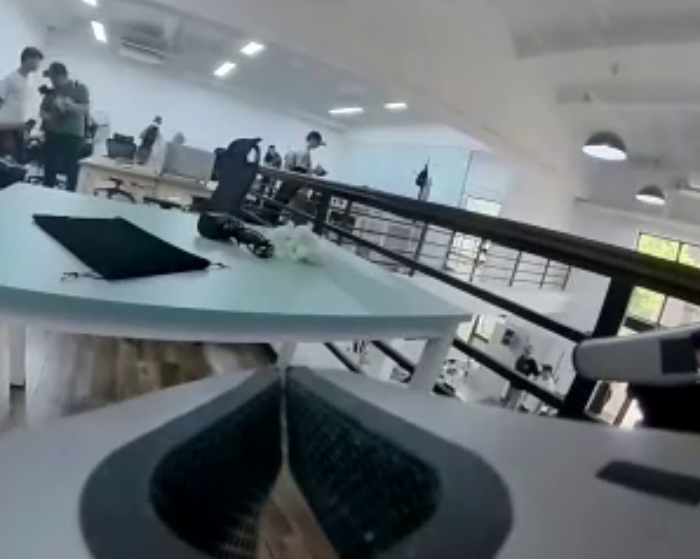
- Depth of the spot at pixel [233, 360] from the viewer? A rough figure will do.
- approx. 175 centimeters
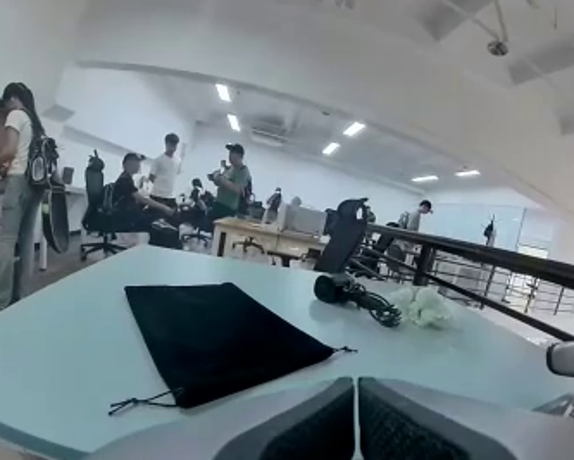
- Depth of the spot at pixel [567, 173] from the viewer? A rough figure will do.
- approx. 293 centimeters
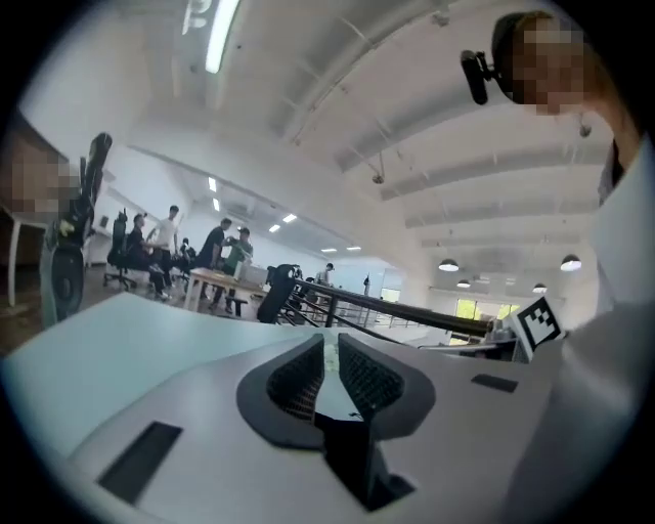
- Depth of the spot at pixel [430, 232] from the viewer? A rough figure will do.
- approx. 470 centimeters
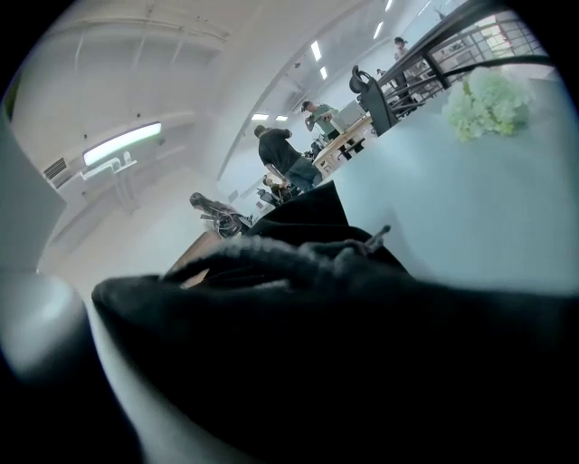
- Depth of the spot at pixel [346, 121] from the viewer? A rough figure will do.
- approx. 144 centimeters
